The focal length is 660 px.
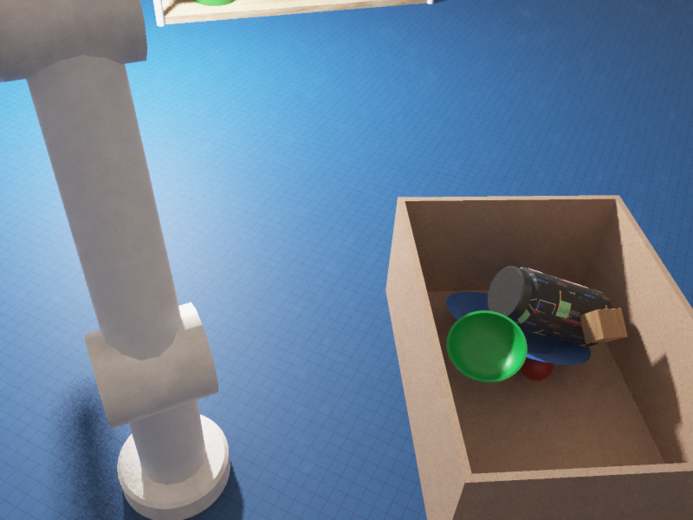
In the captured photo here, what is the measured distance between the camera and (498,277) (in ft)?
2.670

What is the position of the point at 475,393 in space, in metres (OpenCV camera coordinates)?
(0.163, 0.168, 0.832)

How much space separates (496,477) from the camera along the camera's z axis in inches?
22.10

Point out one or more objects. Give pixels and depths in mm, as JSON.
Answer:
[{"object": "block", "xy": [603, 325], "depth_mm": 761}, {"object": "jar", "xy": [544, 302], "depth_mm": 774}, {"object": "bowl", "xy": [486, 347], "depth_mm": 768}]

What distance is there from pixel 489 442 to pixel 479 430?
19mm

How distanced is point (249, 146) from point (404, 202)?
0.481 metres

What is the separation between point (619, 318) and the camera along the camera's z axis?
771mm

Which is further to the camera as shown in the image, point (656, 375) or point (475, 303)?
point (475, 303)

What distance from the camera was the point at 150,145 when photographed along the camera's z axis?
47.79 inches

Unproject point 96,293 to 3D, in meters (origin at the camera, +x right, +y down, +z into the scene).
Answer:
(-0.204, 0.027, 0.537)

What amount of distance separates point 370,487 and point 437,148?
2.352 feet

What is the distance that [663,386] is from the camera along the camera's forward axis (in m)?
0.770

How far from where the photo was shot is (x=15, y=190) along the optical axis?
1.094 m

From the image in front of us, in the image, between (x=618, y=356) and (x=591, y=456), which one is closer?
(x=591, y=456)

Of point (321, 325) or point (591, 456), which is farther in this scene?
point (321, 325)

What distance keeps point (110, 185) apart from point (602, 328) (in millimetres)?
560

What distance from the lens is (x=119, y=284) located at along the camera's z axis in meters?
0.526

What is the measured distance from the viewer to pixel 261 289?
0.953 m
